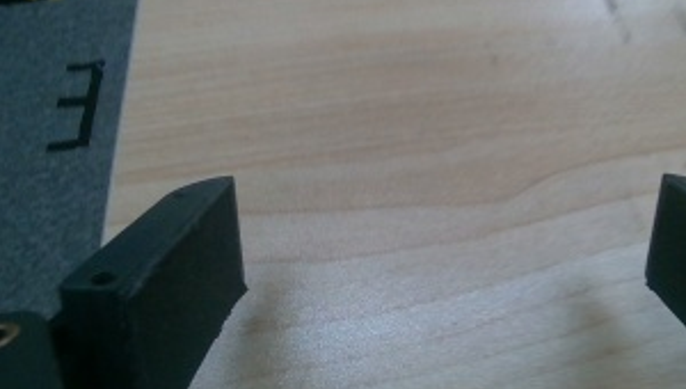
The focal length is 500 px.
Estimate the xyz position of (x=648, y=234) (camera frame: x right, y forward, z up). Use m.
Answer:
(0.074, 0.113, -0.010)

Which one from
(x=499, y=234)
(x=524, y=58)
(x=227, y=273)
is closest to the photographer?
(x=227, y=273)

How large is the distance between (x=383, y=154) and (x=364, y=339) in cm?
4.7

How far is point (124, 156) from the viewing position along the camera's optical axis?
135 mm

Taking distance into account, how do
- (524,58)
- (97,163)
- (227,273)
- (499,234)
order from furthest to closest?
(97,163)
(524,58)
(499,234)
(227,273)

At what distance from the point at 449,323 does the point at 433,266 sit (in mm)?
13

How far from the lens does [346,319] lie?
0.111 m

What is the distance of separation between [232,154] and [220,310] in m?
0.055

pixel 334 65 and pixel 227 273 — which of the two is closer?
pixel 227 273

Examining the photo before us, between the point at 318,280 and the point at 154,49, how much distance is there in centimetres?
8.9

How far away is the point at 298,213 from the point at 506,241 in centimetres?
5.1

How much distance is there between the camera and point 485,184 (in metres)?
0.123

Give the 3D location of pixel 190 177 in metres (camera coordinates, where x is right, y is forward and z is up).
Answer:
(-0.038, 0.131, 0.005)

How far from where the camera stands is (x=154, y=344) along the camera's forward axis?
6.9 cm

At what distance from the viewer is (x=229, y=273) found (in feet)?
0.296

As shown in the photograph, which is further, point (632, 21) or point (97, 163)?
point (97, 163)

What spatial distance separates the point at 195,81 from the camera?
0.145 m

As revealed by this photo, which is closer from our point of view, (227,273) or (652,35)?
(227,273)

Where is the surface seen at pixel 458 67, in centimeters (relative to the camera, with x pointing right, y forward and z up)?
(3.4, 14.1, 3.7)

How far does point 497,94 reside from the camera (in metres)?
0.135

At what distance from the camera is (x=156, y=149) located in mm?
135

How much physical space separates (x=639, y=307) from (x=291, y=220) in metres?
0.082

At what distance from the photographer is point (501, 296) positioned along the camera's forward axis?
11.0 cm
